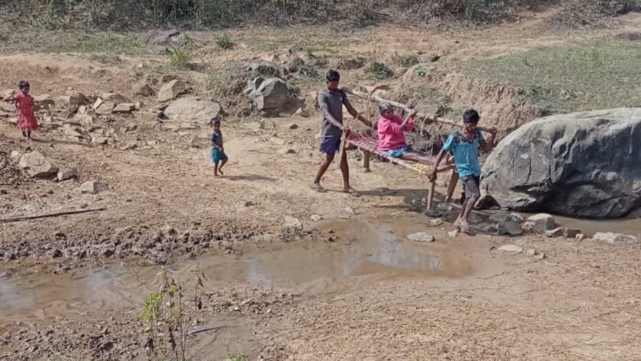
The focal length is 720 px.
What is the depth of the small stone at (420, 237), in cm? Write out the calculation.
Edge pixels: (406, 237), (434, 237)
Physical span ≈ 27.7 cm
Span in pixels = 434 − 406 = 28 px
Distance = focal length × physical span / span in pixels = 720 × 27.7 / 28 = 712.3 cm
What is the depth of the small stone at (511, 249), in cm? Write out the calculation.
Edge pixels: (499, 246), (522, 250)
Physical span ≈ 22.2 cm
Span in pixels = √((522 − 499)² + (250 − 246)²) = 23 px
Distance = focal length × physical span / span in pixels = 720 × 22.2 / 23 = 695.0 cm
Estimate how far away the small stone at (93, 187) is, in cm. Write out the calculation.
Edge pixels: (79, 187), (107, 187)
Physical span ≈ 31.1 cm
Span in pixels = 107 − 79 = 28 px
Distance = focal length × physical span / span in pixels = 720 × 31.1 / 28 = 799.7 cm
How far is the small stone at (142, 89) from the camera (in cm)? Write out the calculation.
Edge pixels: (132, 88), (155, 90)
Physical span ≈ 37.9 cm
Span in pixels = √((155 − 132)² + (90 − 88)²) = 23 px
Distance = focal length × physical span / span in pixels = 720 × 37.9 / 23 = 1186.4 cm
